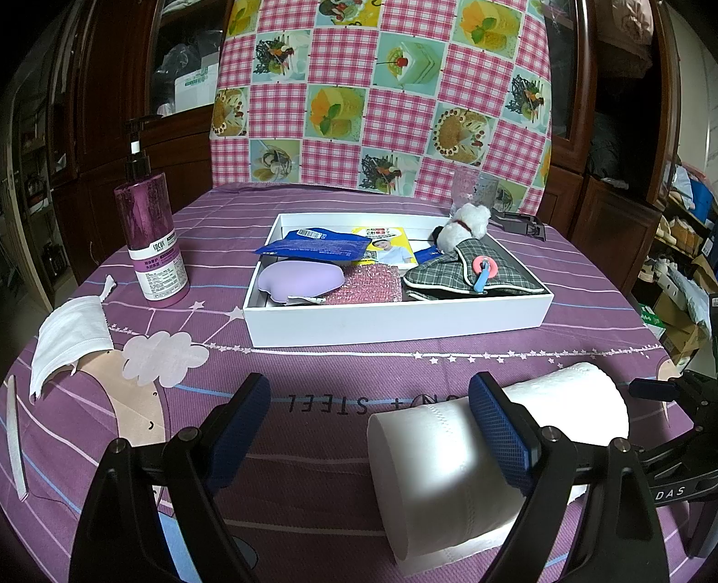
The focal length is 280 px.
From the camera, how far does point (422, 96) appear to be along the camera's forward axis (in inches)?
16.34

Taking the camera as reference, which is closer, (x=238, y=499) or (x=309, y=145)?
(x=238, y=499)

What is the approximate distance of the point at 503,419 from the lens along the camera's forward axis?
0.247 ft

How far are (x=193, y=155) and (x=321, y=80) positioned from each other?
1.221 feet

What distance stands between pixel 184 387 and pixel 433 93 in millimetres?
558

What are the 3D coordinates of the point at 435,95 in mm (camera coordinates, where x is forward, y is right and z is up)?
(408, 136, 359)

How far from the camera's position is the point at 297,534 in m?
0.099

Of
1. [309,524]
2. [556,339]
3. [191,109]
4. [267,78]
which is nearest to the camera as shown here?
[309,524]

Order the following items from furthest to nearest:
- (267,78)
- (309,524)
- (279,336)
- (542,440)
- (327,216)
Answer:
(267,78), (327,216), (279,336), (309,524), (542,440)

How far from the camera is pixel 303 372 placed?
191 millimetres

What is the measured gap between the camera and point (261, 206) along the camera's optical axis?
49.8 centimetres

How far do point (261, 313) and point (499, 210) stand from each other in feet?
1.865

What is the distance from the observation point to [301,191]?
57.6 cm

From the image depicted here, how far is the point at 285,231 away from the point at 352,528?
1.086 ft

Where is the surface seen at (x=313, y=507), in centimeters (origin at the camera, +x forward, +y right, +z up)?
(11.3, -2.5, -11.2)

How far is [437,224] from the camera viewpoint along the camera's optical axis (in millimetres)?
369

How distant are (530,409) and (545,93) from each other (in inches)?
23.12

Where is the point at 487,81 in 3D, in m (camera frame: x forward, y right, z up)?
(0.363, 0.227, 0.385)

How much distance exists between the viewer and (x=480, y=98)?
391mm

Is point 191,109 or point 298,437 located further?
point 191,109

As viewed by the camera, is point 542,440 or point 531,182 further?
point 531,182

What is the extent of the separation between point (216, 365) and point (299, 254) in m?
0.113

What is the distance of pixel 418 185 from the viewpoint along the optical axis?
55.6 cm
